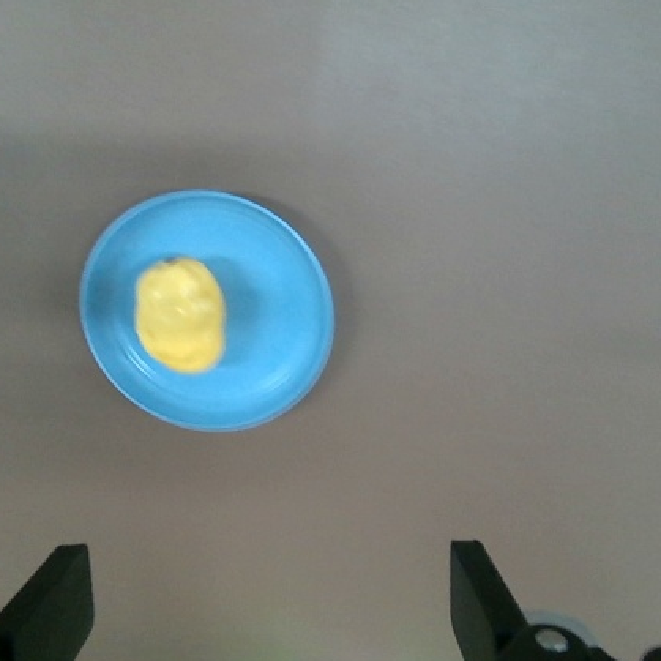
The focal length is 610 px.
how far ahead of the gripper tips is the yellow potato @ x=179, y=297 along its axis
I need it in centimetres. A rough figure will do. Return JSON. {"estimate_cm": 28}
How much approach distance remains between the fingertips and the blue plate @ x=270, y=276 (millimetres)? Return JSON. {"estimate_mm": 325}
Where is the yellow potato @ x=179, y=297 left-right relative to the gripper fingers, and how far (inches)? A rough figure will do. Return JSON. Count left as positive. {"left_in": 3}
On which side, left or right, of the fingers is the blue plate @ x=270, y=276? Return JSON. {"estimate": "left"}
